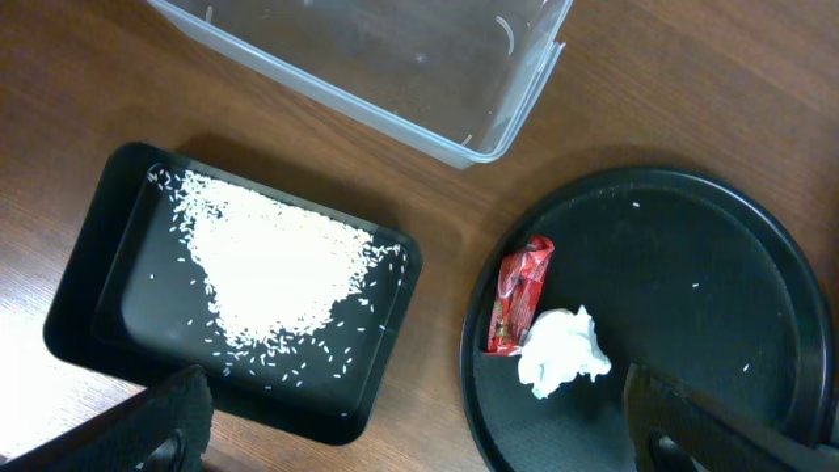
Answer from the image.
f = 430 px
Prompt: distance camera the white napkin @ <564, 354>
(a) 180 millimetres
(b) 372 millimetres
Response: (b)

Prompt: Estimate the physical length of the red snack wrapper @ <517, 295> from the picture.
(a) 174 millimetres
(b) 112 millimetres
Response: (b)

Prompt: Teleop here, how wide is the red snack wrapper @ <517, 295> so I can set the jaws?
(a) 13 millimetres
(b) 60 millimetres
(c) 36 millimetres
(d) 22 millimetres
Response: (c)

Prompt: How far off is the red snack wrapper @ <517, 295> from the black tray @ <118, 332>?
(a) 237 millimetres
(b) 159 millimetres
(c) 352 millimetres
Response: (c)

Prompt: How far into the scene is the red snack wrapper @ <517, 295>, counting from the camera?
(a) 374 millimetres
(b) 719 millimetres
Response: (a)

